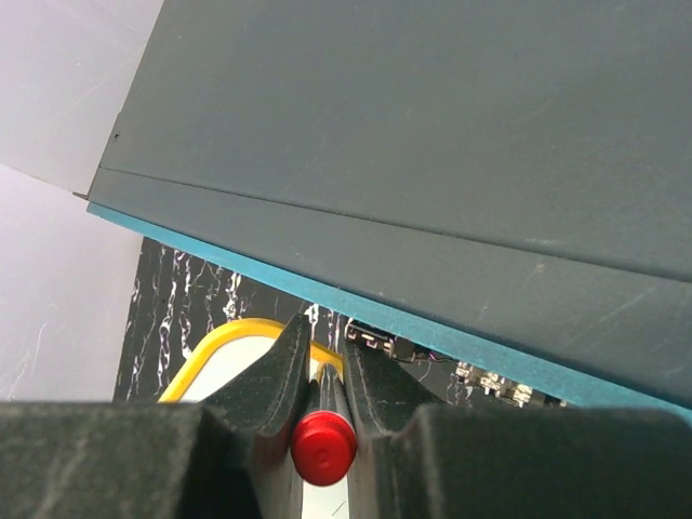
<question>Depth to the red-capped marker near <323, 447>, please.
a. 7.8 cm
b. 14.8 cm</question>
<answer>a</answer>
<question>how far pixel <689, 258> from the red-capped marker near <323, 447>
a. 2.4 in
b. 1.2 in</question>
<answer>a</answer>
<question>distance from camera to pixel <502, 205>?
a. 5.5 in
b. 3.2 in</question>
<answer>b</answer>
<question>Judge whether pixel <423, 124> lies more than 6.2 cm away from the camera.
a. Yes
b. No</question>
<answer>a</answer>
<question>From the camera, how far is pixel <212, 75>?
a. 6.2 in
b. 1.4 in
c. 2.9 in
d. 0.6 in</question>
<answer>a</answer>
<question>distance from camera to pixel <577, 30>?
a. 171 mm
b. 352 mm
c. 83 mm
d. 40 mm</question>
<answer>c</answer>
